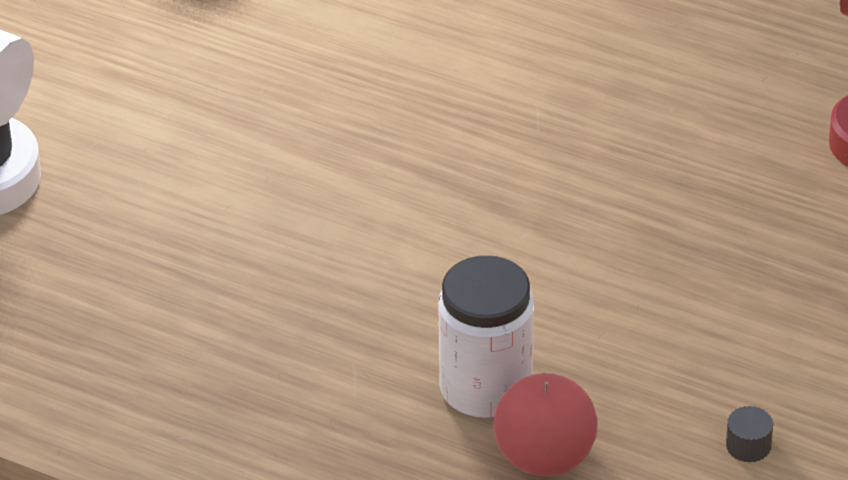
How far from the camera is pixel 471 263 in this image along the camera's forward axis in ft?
8.96

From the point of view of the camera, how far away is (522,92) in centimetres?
304.7

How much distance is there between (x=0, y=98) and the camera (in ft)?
9.41

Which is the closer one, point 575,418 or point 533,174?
point 575,418

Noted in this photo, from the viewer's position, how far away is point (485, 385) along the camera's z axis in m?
2.74

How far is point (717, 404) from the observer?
2782mm

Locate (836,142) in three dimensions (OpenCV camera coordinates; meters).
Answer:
(0.349, -0.082, 2.966)

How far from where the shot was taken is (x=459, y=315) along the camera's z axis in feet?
8.86

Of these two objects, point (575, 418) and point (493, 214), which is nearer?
point (575, 418)

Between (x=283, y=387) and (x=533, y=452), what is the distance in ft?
0.76

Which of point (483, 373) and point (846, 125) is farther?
point (846, 125)

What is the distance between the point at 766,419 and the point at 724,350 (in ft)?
0.35

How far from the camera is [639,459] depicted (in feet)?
8.99

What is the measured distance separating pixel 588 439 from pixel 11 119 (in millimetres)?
610

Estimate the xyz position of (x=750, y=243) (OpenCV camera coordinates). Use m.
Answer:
(0.271, 0.003, 2.910)

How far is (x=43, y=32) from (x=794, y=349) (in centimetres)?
74.9

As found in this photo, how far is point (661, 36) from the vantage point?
3097 millimetres
